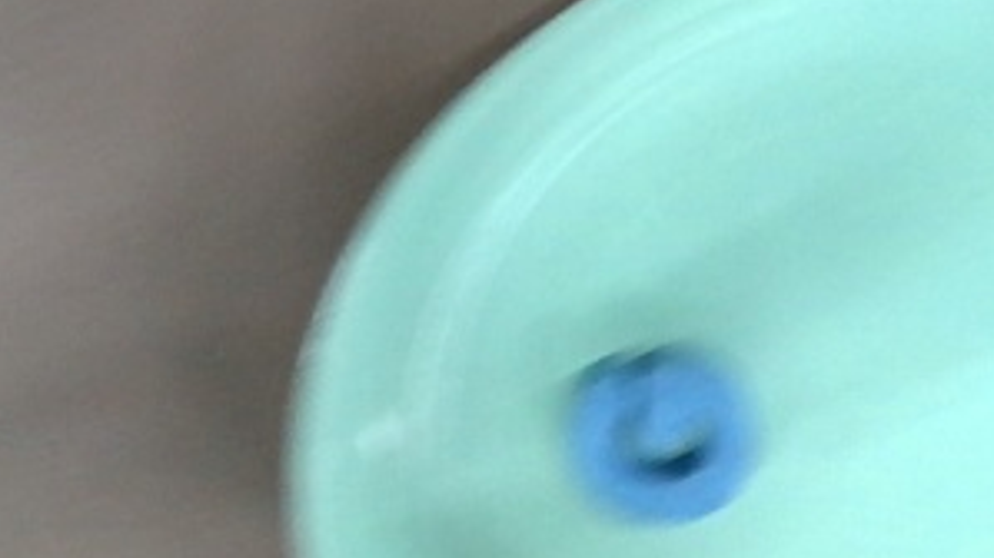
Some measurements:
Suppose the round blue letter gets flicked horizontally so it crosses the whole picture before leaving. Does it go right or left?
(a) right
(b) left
b
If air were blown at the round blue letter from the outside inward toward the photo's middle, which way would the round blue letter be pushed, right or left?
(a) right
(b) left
b
